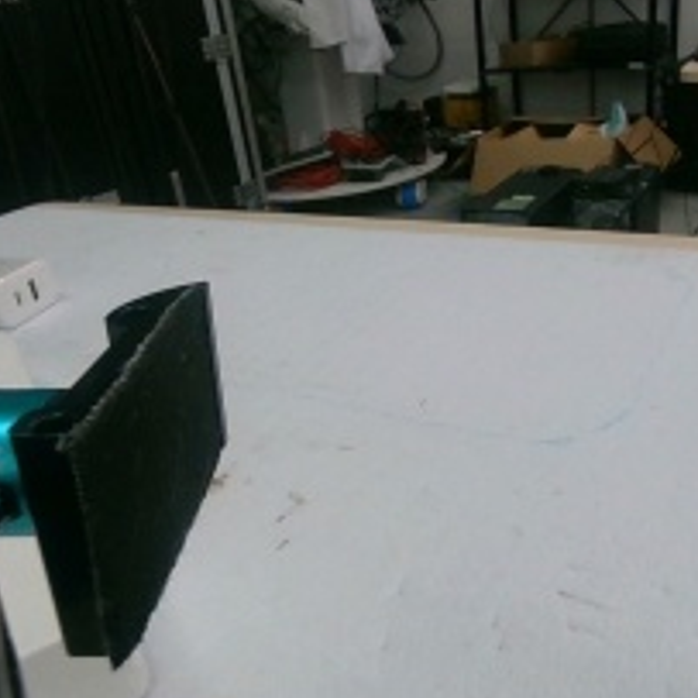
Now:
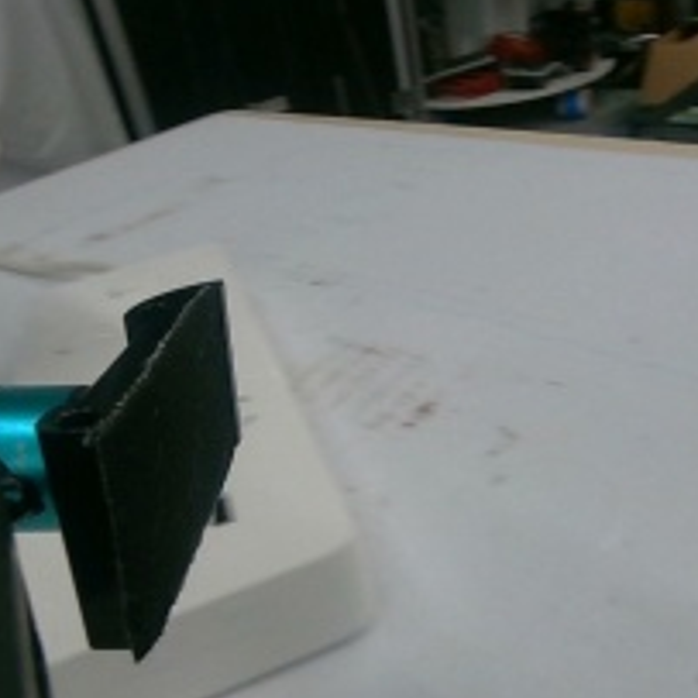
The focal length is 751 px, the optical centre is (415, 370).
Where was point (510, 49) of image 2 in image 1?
[347, 145]
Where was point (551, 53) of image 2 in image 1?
[387, 148]
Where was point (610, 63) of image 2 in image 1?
[441, 157]
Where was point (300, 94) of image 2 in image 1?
[133, 187]
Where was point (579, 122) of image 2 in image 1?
[415, 210]
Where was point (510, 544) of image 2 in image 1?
[291, 606]
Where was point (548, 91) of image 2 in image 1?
[385, 183]
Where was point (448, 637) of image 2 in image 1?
out of view
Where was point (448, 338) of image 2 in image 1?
[247, 412]
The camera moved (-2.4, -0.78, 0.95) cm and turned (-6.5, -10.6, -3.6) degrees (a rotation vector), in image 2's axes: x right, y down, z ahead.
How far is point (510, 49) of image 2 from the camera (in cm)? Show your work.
Same point in image 1: (347, 145)
Lens distortion: small
Corrected for the turn = (347, 145) rotated by (6.5, 10.6, 3.6) degrees = (504, 48)
Disparity in x = 504 - 510 = -6 px, too small to triangulate
Estimated depth: about 288.3 cm
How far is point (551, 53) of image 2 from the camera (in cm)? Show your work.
Same point in image 1: (387, 148)
Lens distortion: small
Corrected for the turn = (387, 148) rotated by (6.5, 10.6, 3.6) degrees = (546, 51)
Disparity in x = 546 - 551 = -5 px, too small to triangulate
Estimated depth: about 297.5 cm
